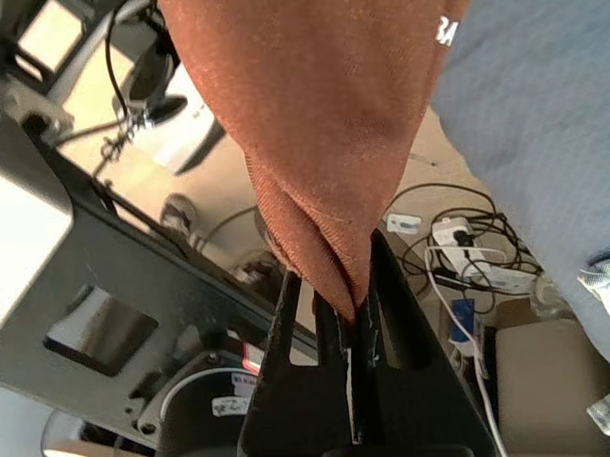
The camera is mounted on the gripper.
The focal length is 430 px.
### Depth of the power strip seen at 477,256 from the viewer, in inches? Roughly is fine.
47 in

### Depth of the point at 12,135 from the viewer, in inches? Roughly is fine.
10 in

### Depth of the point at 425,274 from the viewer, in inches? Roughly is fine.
51 in

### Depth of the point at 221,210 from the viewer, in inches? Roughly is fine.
48 in

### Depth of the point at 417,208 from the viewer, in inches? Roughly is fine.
45 in

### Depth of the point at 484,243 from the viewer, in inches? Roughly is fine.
46 in

